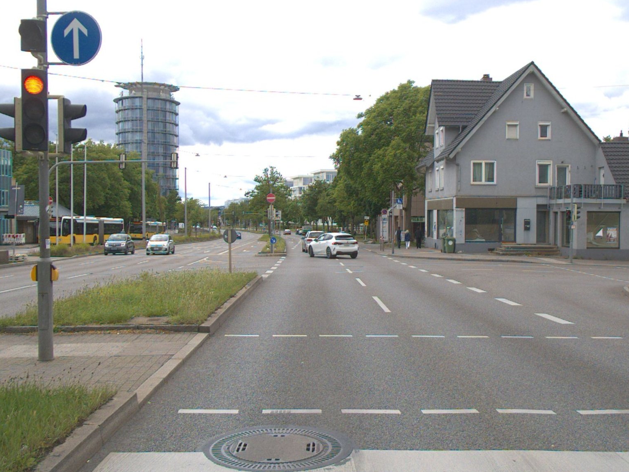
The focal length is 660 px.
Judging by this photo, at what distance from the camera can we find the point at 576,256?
130 feet

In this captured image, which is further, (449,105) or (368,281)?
(449,105)

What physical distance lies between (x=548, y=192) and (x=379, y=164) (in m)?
18.3

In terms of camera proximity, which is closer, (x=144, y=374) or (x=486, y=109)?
(x=144, y=374)

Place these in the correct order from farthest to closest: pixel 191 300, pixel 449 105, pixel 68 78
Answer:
pixel 449 105
pixel 191 300
pixel 68 78

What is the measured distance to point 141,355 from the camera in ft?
26.4

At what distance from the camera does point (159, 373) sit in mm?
6931

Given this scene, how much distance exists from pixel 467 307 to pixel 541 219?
3288cm

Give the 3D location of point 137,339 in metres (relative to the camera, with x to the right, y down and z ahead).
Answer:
(-2.45, 1.36, 9.25)

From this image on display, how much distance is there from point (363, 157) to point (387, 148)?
2.37 meters

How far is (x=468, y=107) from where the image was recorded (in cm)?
4721

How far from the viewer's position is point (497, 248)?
143 ft

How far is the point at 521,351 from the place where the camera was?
28.6ft

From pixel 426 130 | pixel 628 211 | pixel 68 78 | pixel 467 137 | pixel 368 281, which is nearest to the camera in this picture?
pixel 68 78

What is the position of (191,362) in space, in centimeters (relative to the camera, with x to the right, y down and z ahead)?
(-144, 141, 782)

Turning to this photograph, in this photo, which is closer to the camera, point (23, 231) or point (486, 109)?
point (486, 109)

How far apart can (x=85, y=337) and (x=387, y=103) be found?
5570 cm

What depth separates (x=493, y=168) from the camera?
43.8 meters

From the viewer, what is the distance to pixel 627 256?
3962 cm

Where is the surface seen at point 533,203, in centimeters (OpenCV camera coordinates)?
(1450, -204, 4359)

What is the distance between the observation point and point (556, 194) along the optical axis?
42.5 meters

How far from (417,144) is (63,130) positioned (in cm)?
5390

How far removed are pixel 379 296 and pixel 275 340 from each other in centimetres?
675
